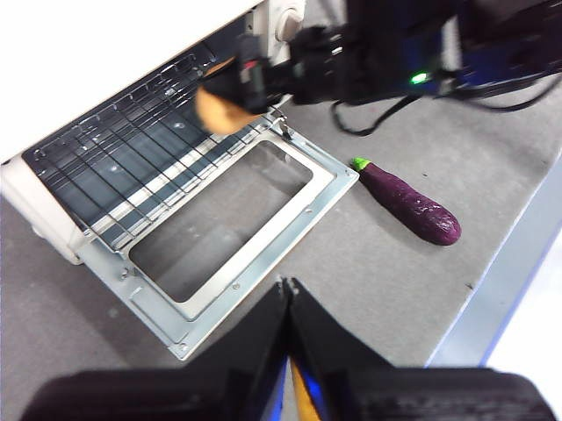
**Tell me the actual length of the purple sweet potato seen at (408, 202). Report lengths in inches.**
5.8 inches.

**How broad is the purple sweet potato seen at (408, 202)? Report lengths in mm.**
43 millimetres.

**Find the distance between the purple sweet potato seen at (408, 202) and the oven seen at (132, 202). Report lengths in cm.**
32.7 centimetres.

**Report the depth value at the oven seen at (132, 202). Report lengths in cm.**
45.3 centimetres.

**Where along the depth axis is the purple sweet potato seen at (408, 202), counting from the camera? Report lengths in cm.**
49.1 centimetres.

